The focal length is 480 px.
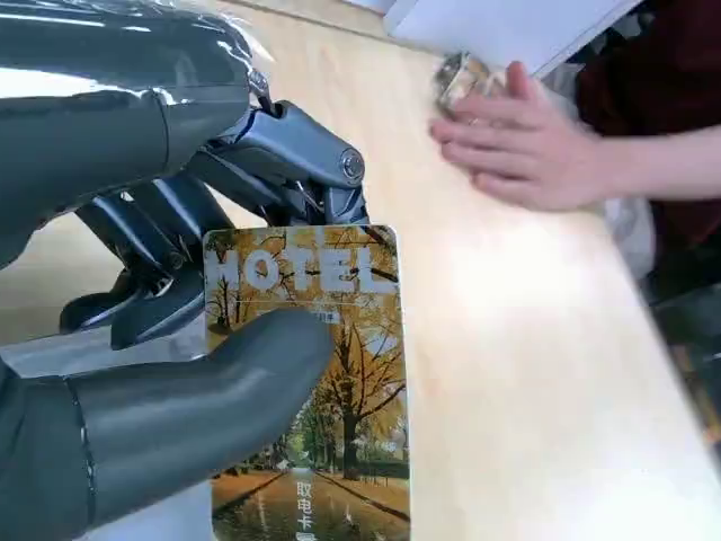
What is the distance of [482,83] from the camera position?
17.29 inches

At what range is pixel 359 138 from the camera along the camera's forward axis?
317 millimetres

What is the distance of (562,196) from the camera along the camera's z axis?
41.8 cm

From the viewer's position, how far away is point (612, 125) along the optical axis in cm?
69.1

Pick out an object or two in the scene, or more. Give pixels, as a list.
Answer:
- card (349, 384)

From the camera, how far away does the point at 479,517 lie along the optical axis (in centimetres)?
24.6

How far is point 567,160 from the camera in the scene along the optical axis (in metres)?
0.406

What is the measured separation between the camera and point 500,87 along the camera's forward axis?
1.506 feet

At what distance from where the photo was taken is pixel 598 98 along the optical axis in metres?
0.698
